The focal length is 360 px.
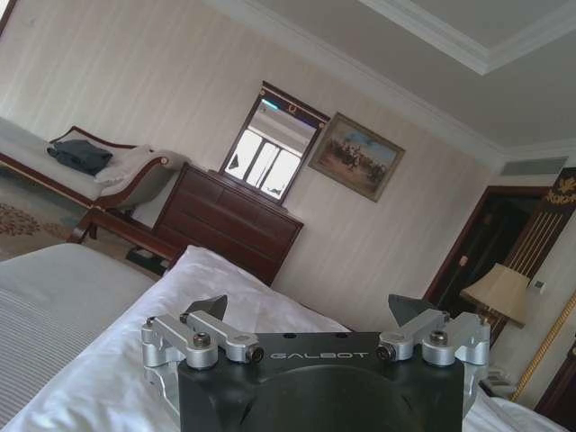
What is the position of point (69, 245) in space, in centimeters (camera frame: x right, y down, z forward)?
(-91.3, 10.1, 146.1)

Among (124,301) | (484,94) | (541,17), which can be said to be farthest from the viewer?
(484,94)

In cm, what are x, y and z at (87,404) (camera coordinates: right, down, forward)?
(-32.3, 29.3, 56.1)

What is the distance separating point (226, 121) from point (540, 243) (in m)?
2.863

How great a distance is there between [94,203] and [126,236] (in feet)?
4.610

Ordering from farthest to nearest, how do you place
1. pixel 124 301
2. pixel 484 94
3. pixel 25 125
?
1. pixel 25 125
2. pixel 484 94
3. pixel 124 301

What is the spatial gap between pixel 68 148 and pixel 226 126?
1365mm

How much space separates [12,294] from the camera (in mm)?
978

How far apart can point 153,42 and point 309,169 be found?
191.0 centimetres

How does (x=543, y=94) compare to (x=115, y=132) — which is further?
(x=115, y=132)

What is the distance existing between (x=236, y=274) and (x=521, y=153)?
3200 millimetres

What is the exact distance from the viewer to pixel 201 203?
10.042ft

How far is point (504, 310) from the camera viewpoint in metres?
2.293

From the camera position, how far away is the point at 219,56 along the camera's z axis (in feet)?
11.129

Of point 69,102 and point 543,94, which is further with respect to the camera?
point 69,102

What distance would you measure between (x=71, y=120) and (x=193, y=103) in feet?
3.850

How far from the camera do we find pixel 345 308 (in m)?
3.737

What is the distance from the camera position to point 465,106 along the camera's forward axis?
3191 mm

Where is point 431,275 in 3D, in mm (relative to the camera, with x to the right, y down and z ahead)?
(1504, 584, 3758)

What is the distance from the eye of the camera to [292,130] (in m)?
3.461

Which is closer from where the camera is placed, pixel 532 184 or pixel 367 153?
pixel 532 184

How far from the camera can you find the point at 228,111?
11.331ft

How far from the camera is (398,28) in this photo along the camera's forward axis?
2575mm
